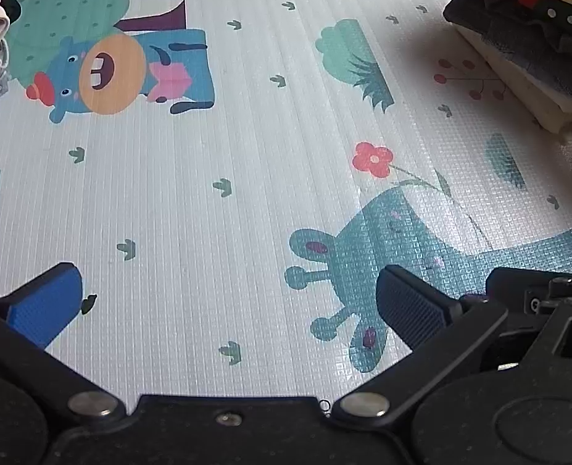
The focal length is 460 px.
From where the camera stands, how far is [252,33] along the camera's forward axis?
665mm

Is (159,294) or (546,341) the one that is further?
(159,294)

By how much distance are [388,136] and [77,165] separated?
41.0cm

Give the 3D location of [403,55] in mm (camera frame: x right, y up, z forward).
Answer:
(200, 283, 688)

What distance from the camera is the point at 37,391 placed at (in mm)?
62

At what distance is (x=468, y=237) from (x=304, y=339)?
0.245 metres

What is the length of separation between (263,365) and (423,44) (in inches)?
23.02

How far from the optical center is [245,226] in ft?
1.674

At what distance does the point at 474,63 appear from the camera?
27.92 inches

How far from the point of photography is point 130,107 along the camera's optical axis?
0.567m

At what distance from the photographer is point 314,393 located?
43.6 cm

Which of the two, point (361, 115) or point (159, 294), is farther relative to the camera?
point (361, 115)

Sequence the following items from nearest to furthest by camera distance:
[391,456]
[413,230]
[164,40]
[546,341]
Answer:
[391,456]
[546,341]
[413,230]
[164,40]

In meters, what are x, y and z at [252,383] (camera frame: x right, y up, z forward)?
(-0.030, -0.149, 0.432)

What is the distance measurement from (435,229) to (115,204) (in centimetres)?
38.5

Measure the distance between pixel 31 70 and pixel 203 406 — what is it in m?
0.683

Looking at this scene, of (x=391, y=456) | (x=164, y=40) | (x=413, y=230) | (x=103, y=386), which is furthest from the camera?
(x=164, y=40)

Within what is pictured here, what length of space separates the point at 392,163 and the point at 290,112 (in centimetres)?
15.3

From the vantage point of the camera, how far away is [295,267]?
0.497m

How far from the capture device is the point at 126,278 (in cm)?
46.1

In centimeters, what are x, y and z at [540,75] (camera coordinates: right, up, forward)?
(41.1, 22.8, 60.7)

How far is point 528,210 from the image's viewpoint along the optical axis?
22.63 inches

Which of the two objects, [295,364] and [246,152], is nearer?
[295,364]
